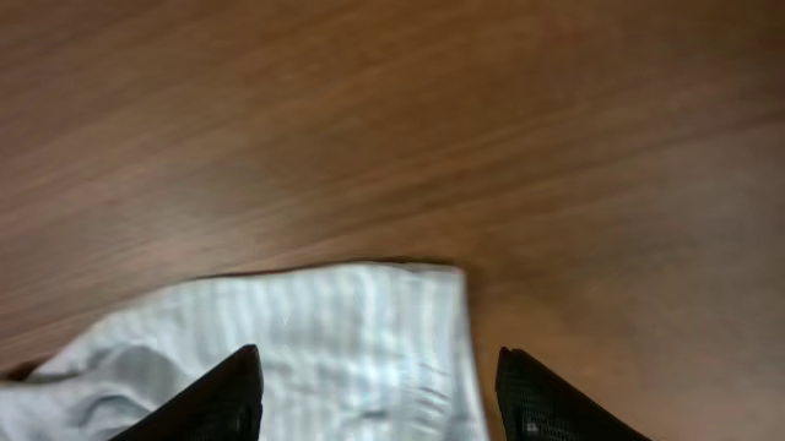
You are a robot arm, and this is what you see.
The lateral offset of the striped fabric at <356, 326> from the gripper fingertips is 1.6 centimeters left.
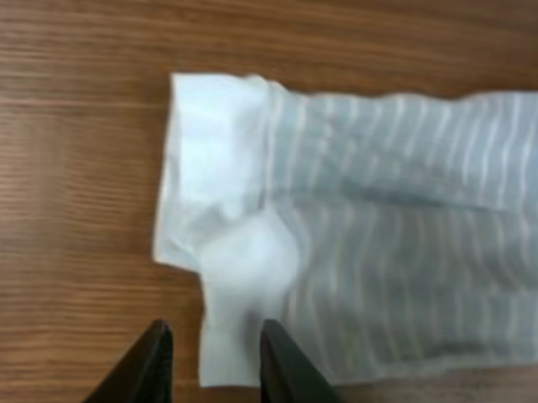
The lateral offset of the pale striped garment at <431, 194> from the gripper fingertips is 8.8 centimeters right.
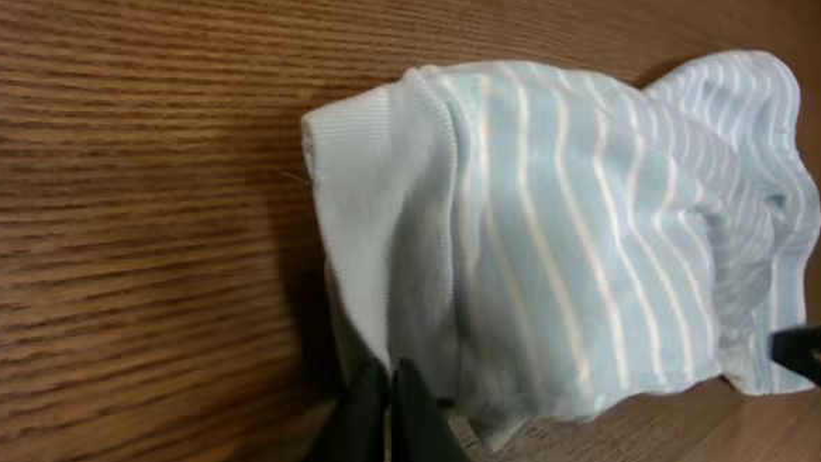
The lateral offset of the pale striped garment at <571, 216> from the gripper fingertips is 4.1 centimeters right.
